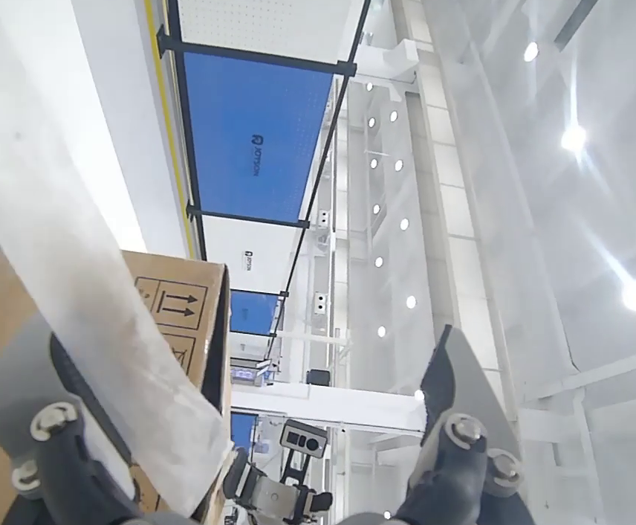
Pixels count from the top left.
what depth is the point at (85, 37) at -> Approximately 133.7 cm
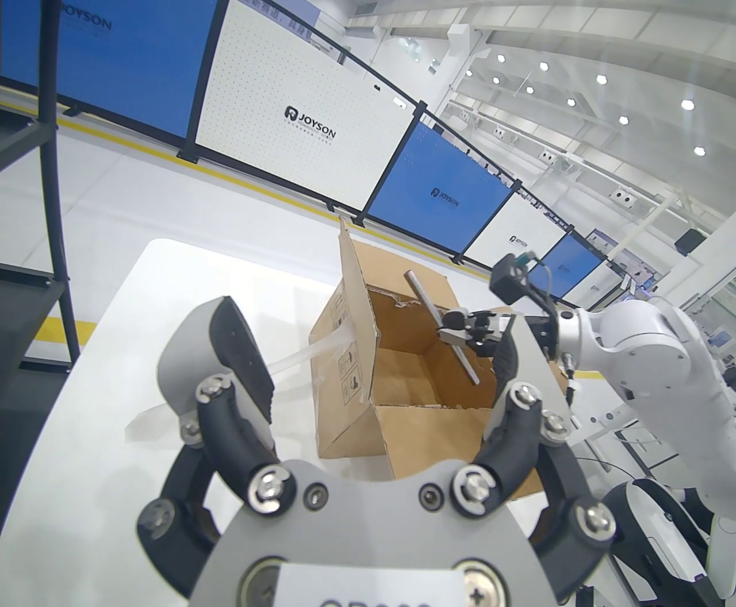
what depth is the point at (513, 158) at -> Approximately 682.3 cm
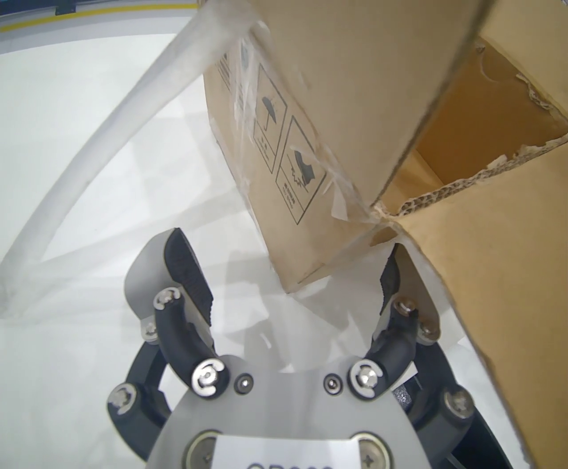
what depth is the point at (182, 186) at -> Approximately 23.8 cm
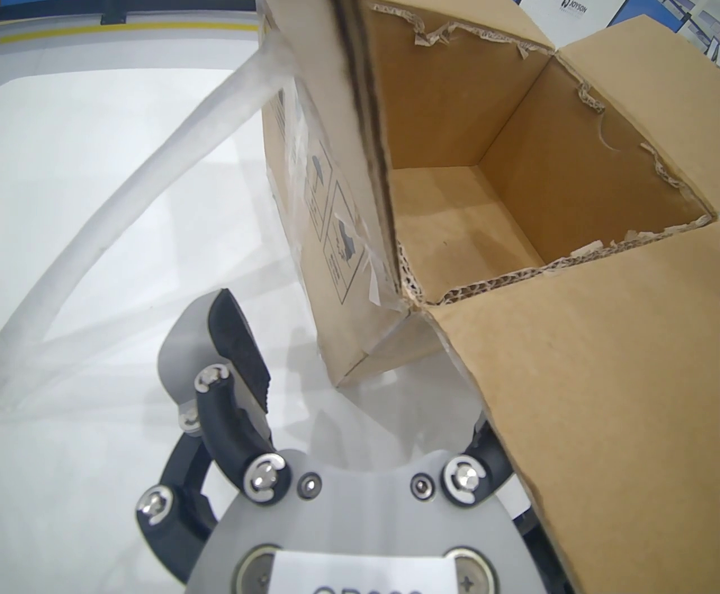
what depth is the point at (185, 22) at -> Approximately 144.5 cm
